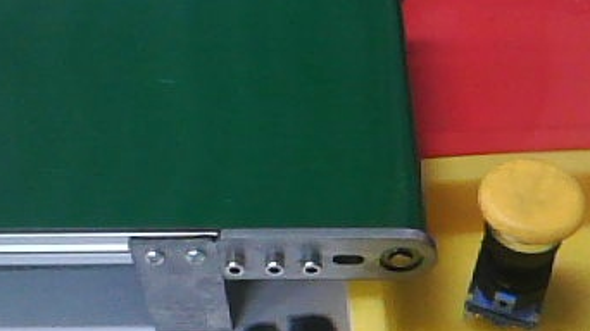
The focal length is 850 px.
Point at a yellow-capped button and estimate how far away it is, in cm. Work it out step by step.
Position in the image: (533, 202)
Edges: (480, 202), (583, 202)
Apparent size = 583 − 480 = 103 px
Physical size ≈ 3.7 cm
Depth = focal length × physical size / apparent size = 850 × 3.7 / 103 = 30.5 cm
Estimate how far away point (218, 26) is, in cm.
38.5
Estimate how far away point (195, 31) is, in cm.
38.3
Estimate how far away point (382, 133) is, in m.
0.342
